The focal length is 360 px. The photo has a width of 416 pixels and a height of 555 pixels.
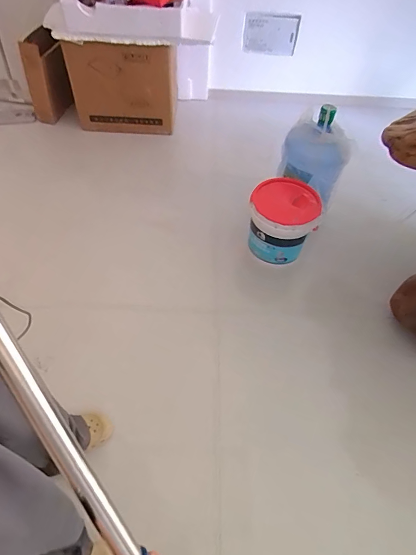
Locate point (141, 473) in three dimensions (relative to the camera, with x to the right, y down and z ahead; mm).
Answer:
(-199, 582, 1064)

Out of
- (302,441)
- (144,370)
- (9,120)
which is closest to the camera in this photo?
(302,441)

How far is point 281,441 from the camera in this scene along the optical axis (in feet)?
3.886

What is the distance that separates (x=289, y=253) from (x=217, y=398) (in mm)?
603

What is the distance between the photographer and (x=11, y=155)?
7.023ft

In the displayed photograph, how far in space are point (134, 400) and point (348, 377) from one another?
2.532 feet

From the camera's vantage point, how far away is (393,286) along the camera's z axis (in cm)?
136.0

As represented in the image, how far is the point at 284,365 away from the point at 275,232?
0.504 m

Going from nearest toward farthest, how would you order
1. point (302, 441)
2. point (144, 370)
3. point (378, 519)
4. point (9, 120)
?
point (378, 519) < point (302, 441) < point (144, 370) < point (9, 120)

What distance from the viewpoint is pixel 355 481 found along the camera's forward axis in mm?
1091

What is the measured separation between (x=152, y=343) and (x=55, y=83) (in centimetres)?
144.9

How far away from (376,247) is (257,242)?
18.63 inches

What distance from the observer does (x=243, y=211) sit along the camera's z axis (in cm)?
212.1

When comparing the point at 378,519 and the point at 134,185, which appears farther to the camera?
the point at 134,185

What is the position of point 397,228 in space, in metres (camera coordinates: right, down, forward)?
(0.700, -0.182, 1.318)

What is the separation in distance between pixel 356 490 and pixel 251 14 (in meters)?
2.225

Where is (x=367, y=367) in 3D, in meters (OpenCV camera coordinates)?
(0.588, 0.331, 1.316)

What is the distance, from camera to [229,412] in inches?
49.14

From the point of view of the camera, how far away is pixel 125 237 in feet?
7.509

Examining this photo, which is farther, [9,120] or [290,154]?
[9,120]

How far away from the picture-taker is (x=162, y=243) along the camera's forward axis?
7.424ft

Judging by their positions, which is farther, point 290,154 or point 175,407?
point 290,154

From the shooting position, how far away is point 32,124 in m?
2.110
